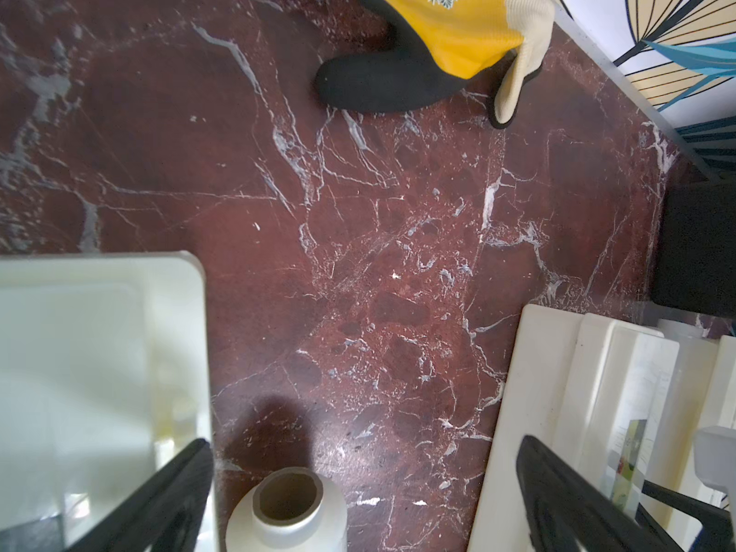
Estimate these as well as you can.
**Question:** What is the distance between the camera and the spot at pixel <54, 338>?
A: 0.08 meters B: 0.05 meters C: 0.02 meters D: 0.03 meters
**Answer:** A

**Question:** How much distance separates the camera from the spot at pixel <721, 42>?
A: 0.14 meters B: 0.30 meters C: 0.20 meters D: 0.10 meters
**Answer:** B

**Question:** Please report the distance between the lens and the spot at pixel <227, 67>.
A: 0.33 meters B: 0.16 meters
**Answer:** B

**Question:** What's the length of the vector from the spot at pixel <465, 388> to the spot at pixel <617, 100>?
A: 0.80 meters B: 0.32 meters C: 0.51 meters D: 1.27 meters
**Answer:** B

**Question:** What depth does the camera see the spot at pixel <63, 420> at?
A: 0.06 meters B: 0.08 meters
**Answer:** B

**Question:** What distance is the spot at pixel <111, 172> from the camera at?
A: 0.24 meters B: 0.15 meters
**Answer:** B

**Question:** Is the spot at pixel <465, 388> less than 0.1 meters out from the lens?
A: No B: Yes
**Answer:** A

